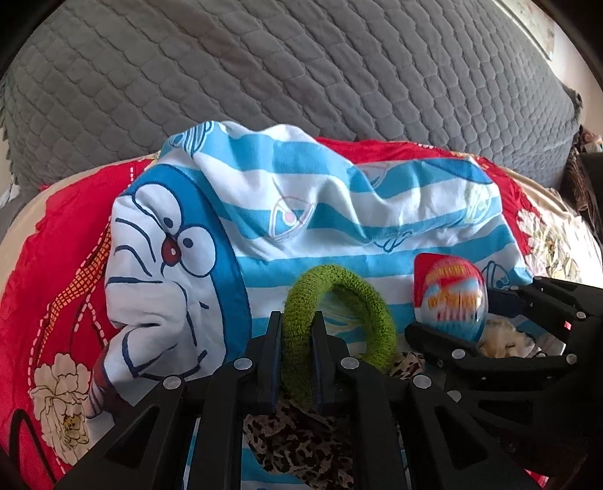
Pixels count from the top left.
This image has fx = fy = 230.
Question: Depth reading at pixel (396, 291)? Reply in plain English.
Answer: In this image, the depth of pixel (396, 291) is roughly 156 mm.

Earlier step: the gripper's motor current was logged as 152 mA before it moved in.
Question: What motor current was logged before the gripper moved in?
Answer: 152 mA

Question: From the camera, how far is the striped cloth seen at (302, 211)? Reply in plain English.
Answer: The striped cloth seen at (302, 211) has a depth from the camera of 144 mm.

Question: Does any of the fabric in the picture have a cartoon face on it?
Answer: Yes, there is a cartoon face with big eyes on the fabric.

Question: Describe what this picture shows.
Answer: A black gripper is by a fuzzy green loop, with a blue and white striped cloth, a red floral fabric, a small colourful container and a grey quilted surface behind.

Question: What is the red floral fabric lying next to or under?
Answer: It is under the blue and white striped cloth.

